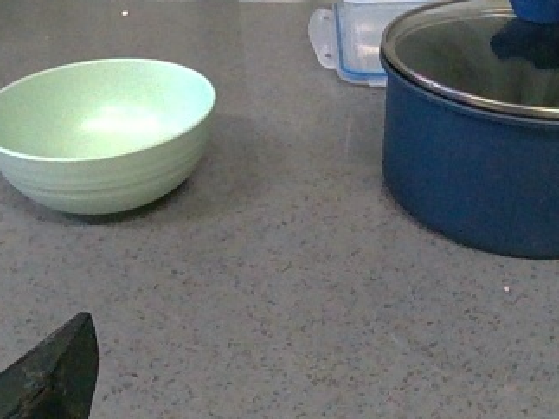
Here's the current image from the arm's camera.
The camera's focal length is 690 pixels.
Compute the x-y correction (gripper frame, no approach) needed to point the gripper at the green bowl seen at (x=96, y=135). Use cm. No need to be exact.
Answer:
15 centimeters to the left and 13 centimeters down.
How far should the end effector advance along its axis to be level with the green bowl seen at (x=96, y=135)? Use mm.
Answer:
About 329 millimeters.
